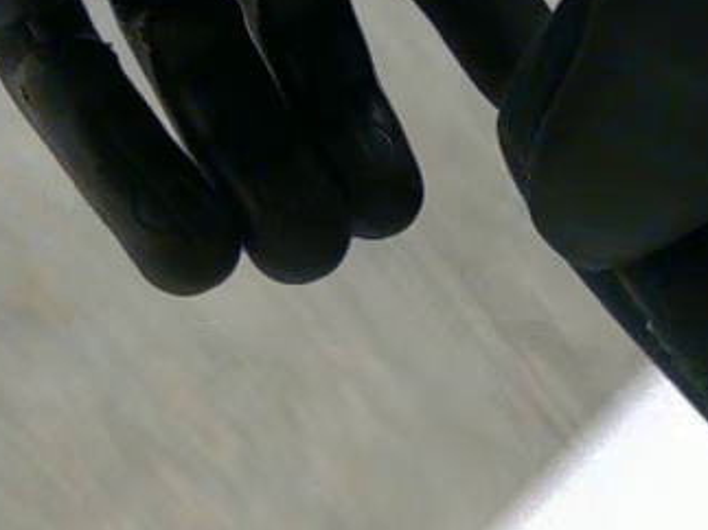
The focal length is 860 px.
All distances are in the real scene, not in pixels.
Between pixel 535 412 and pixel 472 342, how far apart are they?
0.087m

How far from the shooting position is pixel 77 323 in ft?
2.146

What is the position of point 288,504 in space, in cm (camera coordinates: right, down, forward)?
(-5.3, 19.4, 69.1)

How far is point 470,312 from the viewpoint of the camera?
2.392 ft

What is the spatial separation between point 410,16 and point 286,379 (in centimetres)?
31.7

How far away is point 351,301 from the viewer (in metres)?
0.706

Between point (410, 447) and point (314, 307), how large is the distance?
5.67 inches

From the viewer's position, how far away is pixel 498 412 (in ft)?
2.410

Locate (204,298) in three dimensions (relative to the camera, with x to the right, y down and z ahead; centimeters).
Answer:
(-11.5, 2.7, 67.6)

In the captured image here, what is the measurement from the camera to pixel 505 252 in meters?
0.737

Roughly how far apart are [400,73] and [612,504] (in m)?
0.387

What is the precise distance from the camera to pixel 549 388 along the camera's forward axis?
0.746 meters

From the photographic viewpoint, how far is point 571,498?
69.5cm

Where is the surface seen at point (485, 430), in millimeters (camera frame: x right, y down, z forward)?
(113, 142, 732)

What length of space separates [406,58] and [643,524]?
1.352 ft

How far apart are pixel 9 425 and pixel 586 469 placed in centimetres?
45.8

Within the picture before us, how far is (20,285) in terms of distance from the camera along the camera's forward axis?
64.4cm

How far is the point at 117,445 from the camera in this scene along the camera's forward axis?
0.660m
